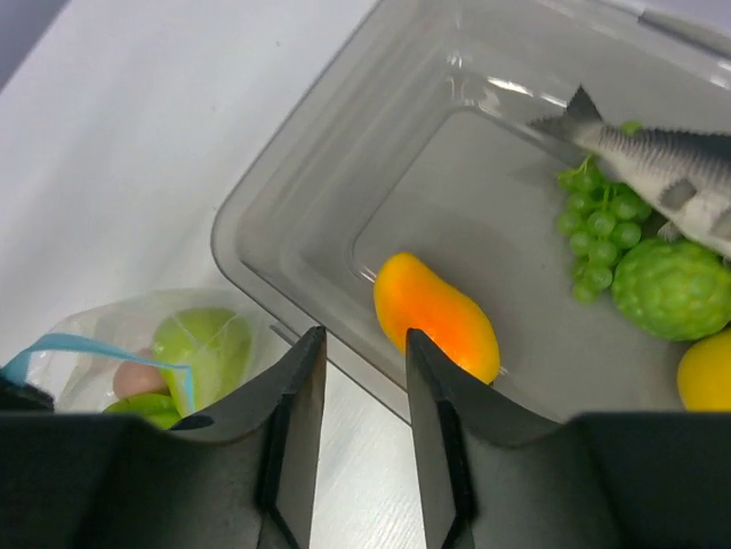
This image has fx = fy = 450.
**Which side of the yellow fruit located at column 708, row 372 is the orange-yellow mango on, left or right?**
Left.

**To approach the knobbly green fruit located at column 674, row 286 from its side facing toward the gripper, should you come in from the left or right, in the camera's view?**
Left.

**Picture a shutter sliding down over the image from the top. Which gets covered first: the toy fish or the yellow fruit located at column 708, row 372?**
The toy fish.

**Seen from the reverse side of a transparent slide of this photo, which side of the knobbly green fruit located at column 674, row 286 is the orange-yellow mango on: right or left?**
Right.

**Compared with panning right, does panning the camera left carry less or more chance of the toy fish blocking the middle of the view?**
Less.

